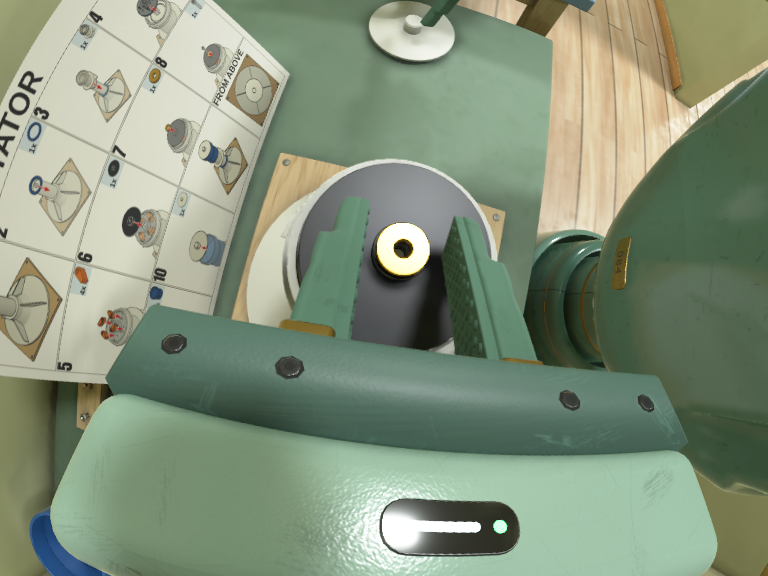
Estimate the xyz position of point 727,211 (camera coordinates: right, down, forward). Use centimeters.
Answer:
(27.2, -6.0, 21.6)

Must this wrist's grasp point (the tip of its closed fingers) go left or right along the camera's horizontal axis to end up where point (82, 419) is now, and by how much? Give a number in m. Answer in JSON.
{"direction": "left", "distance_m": 0.395}

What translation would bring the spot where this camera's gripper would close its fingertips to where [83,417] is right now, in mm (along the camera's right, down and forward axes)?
(-395, 190, 221)

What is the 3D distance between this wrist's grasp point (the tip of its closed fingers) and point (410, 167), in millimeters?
37

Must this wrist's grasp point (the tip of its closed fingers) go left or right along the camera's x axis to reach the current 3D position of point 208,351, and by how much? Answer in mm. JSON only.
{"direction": "left", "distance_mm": 38}

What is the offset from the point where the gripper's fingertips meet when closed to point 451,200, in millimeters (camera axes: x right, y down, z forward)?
(21, -16, 20)

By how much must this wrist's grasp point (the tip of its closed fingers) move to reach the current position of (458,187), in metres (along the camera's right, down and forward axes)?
(0.027, -0.026, 0.032)

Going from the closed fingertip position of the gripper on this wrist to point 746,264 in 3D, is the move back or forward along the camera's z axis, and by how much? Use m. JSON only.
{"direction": "forward", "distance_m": 0.040}

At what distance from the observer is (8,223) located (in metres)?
0.199

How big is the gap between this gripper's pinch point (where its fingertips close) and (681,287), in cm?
27.2

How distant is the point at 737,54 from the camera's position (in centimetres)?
92.4

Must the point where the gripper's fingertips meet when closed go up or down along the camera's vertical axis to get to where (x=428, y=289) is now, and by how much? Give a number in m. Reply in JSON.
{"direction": "down", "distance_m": 0.024}

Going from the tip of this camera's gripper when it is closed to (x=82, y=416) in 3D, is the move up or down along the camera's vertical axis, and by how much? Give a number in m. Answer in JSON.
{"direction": "down", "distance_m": 0.188}

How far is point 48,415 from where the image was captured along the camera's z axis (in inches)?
15.46

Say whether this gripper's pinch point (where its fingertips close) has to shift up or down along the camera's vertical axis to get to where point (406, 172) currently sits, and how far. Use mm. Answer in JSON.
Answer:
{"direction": "up", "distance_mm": 29}

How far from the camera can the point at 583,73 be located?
132.0 cm

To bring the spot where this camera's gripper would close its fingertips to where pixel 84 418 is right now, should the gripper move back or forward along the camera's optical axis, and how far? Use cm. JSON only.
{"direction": "forward", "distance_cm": 21.8}
